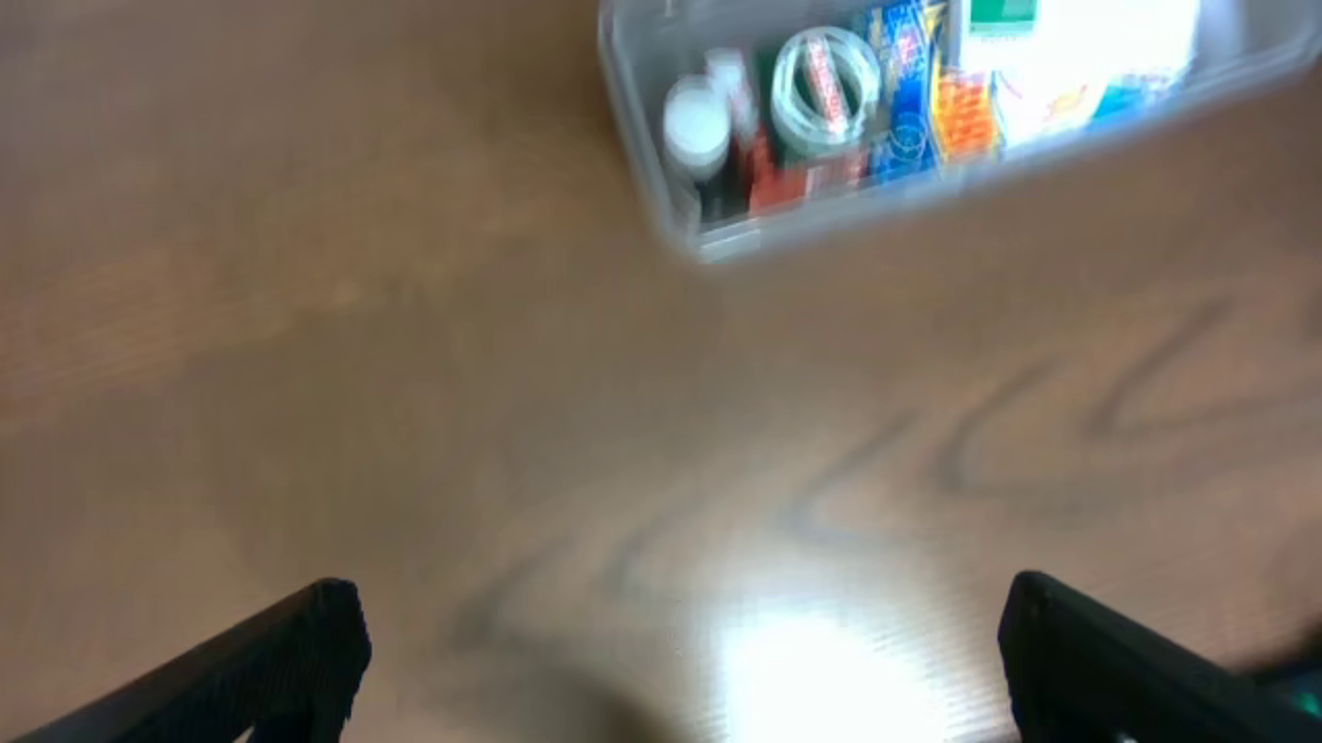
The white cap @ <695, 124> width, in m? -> 0.030m
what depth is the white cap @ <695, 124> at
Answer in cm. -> 30.0cm
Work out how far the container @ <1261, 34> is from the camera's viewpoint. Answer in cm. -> 37.1cm
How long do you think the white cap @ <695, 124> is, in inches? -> 1.8in
